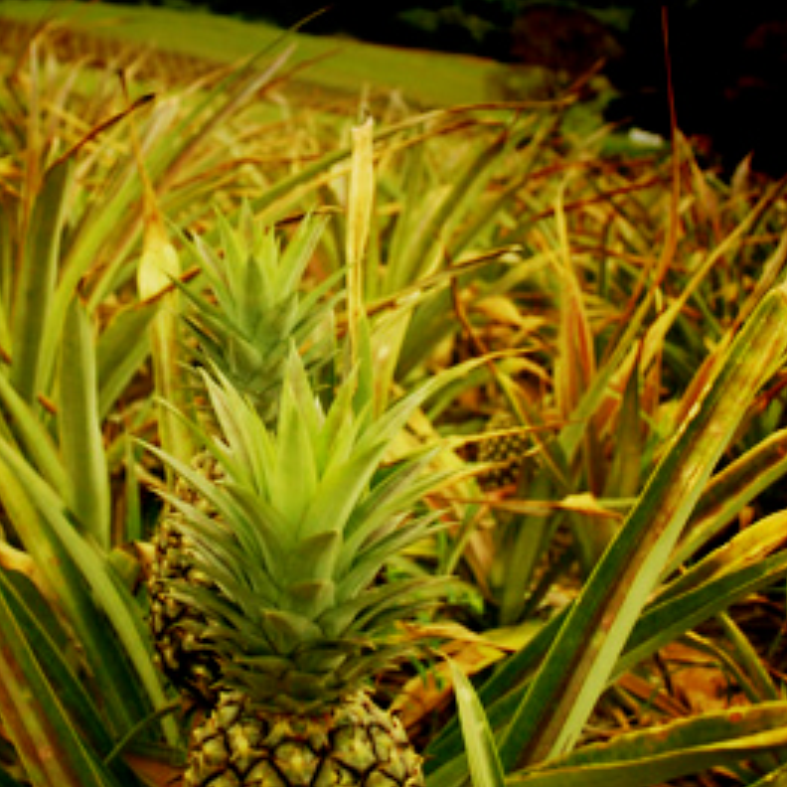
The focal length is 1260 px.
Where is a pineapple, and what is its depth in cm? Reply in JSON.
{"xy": [257, 374], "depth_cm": 80.9}
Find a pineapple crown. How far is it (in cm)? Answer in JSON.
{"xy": [308, 538], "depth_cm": 55.6}
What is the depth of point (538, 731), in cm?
66.0
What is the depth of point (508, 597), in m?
1.092
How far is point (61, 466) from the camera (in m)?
0.966
